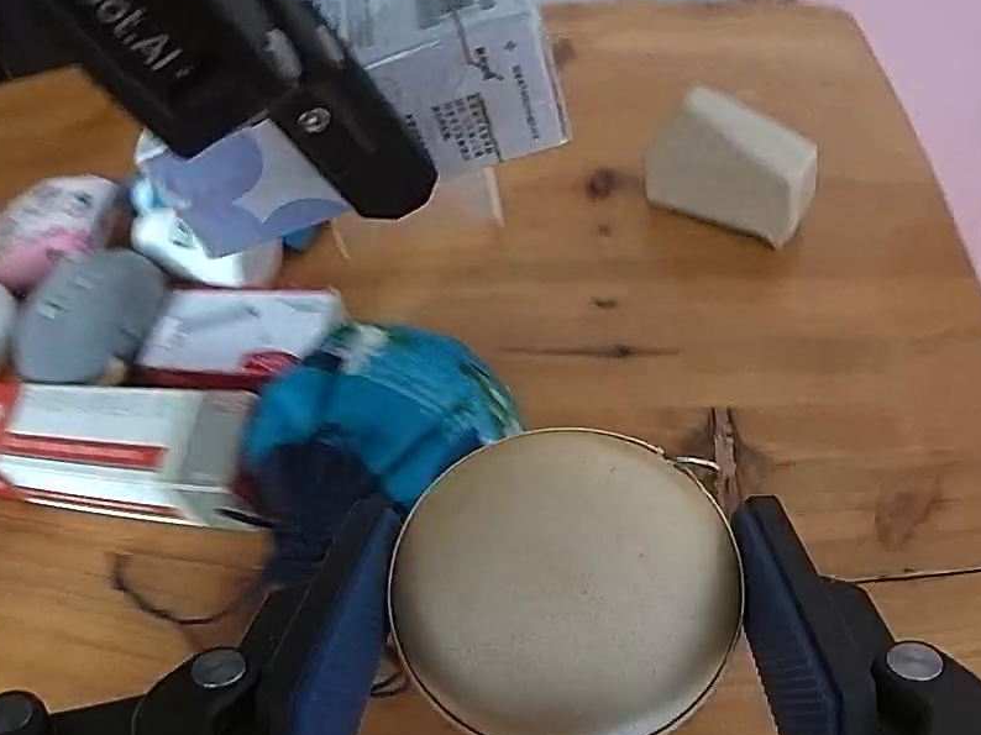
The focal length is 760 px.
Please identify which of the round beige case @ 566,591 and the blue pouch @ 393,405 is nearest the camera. The round beige case.
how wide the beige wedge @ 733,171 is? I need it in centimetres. About 5.9 centimetres.
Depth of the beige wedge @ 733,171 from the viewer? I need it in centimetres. About 25.1 centimetres.
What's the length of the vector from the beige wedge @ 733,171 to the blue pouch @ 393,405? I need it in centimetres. About 13.7 centimetres.
